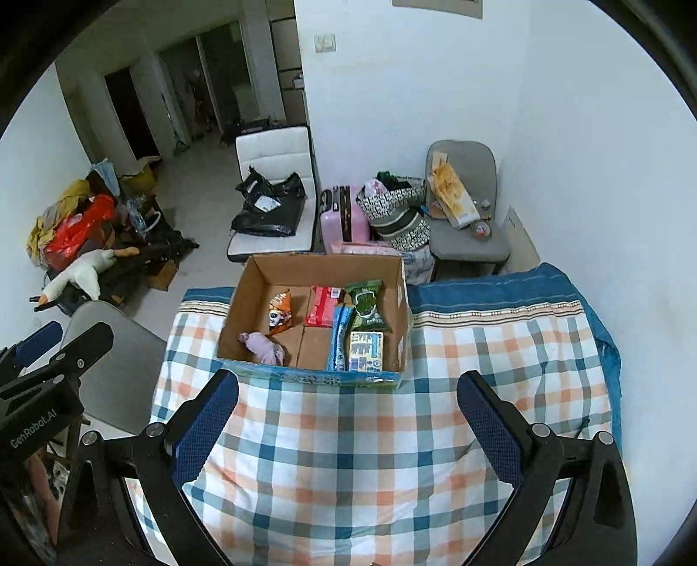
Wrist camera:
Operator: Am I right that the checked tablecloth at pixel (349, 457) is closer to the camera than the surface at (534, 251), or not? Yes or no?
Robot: Yes
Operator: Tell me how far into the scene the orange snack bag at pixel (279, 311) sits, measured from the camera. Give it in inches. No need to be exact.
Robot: The camera is 22 in from the orange snack bag at pixel (279, 311).
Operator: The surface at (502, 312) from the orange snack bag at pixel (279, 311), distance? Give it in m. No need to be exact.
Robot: roughly 0.50 m
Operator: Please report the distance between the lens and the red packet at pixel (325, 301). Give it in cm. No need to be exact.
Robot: Around 59 cm.
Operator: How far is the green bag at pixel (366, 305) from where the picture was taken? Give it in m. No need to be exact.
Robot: It's roughly 0.55 m from the lens.
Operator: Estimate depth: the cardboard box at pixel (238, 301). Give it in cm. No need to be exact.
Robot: 52 cm.
